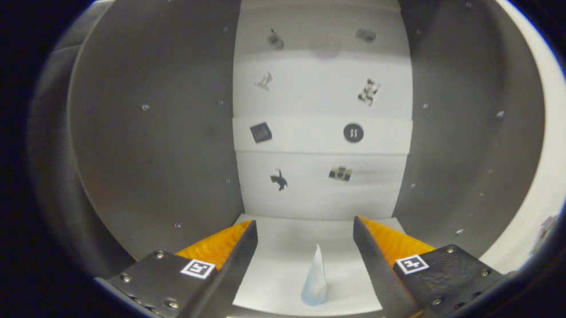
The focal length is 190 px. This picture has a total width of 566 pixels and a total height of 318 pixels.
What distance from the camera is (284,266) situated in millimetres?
241

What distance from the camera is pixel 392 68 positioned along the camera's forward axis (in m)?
0.262

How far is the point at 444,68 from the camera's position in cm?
15.4

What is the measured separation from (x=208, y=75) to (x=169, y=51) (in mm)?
96

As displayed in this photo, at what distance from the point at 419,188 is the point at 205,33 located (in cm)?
45.8

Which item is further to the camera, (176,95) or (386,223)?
(386,223)

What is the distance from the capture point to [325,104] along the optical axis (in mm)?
309

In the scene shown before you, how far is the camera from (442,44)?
5.49 inches

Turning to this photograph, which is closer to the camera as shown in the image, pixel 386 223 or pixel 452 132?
pixel 452 132

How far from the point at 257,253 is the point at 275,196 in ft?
0.469

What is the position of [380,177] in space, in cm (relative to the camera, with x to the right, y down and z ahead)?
(18.6, 4.3, 32.5)

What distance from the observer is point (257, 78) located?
1.040 feet

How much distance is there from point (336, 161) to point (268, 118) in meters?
0.154

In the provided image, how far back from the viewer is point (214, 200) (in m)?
0.293

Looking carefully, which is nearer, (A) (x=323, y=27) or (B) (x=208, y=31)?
(B) (x=208, y=31)

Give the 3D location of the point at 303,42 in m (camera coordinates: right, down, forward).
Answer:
(0.030, -0.244, 0.281)

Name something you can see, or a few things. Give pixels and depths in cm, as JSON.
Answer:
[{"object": "white cabinet floor", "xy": [291, 256], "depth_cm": 26.1}]

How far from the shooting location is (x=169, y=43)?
0.151 m
